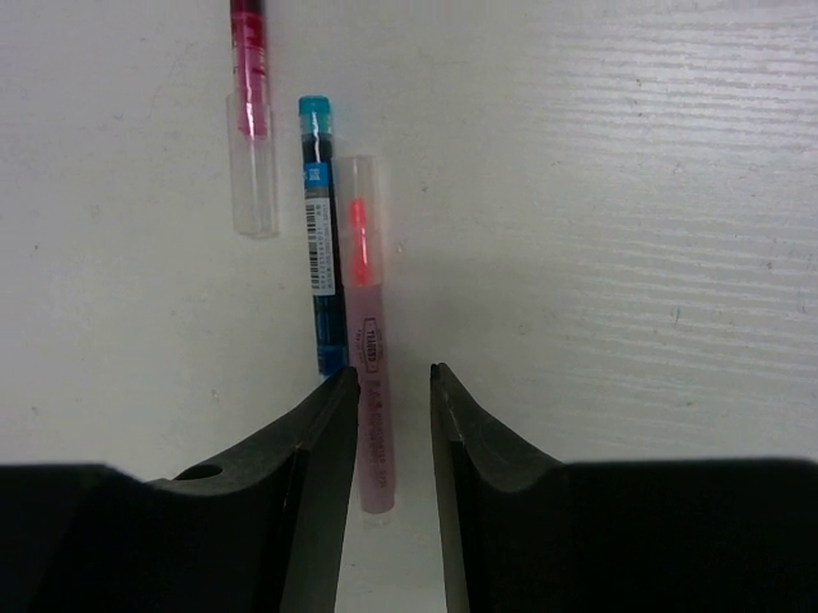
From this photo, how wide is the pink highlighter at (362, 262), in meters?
0.011 m.
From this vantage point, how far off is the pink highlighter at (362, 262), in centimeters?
15.7 cm.
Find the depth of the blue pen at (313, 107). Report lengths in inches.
6.0 in.
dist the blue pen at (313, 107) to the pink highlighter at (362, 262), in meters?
0.049 m.
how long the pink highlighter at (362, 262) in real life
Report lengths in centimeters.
11.7 cm.
